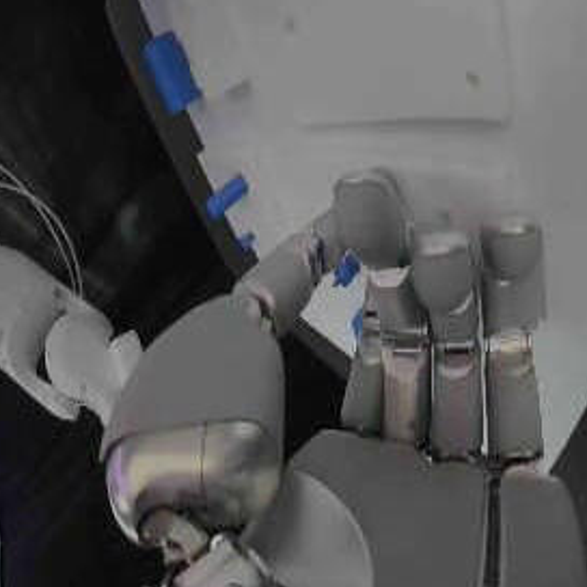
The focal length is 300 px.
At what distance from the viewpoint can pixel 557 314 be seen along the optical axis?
90mm

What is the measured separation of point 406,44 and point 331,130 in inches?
2.57

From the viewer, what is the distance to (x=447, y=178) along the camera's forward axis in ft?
0.307

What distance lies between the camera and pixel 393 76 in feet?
0.284

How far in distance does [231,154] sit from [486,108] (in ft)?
0.693

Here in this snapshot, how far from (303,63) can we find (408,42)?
0.059 metres

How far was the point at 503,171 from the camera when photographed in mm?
78

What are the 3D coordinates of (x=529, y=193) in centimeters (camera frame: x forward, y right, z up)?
(7.6, 7.9, 2.6)

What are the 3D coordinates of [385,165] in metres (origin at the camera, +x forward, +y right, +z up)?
(0.119, 0.039, 0.045)

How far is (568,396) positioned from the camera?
10.7 centimetres

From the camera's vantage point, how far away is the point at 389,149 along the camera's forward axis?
116 millimetres

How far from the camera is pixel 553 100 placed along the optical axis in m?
0.054

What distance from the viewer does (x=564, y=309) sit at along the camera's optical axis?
0.284ft

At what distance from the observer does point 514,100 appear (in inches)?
2.53

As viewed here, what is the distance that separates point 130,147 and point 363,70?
2.223ft

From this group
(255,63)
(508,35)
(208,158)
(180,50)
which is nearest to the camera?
(508,35)

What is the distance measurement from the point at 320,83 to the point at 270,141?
0.080 m

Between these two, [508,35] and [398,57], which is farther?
[398,57]

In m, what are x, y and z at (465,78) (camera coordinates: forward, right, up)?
(0.067, 0.049, 0.051)

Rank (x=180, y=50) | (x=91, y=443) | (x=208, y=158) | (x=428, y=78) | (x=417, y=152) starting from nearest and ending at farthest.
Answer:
(x=428, y=78)
(x=417, y=152)
(x=180, y=50)
(x=208, y=158)
(x=91, y=443)

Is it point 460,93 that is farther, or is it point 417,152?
point 417,152

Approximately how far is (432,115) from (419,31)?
0.077 feet

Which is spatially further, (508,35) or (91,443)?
(91,443)
